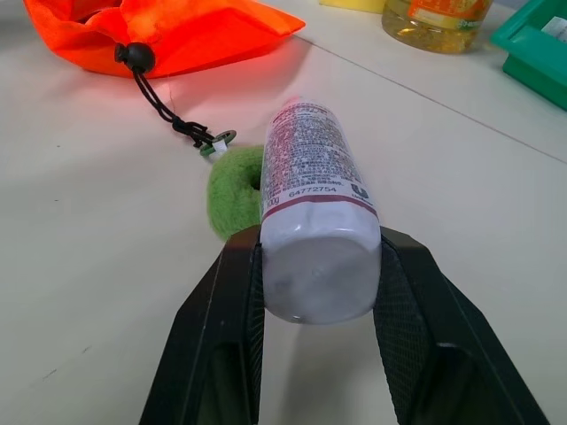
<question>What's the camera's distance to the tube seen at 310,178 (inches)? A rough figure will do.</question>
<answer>Estimated at 3 inches.</answer>
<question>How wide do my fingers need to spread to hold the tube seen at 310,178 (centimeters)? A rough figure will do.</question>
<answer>The tube seen at 310,178: about 3 centimeters.</answer>
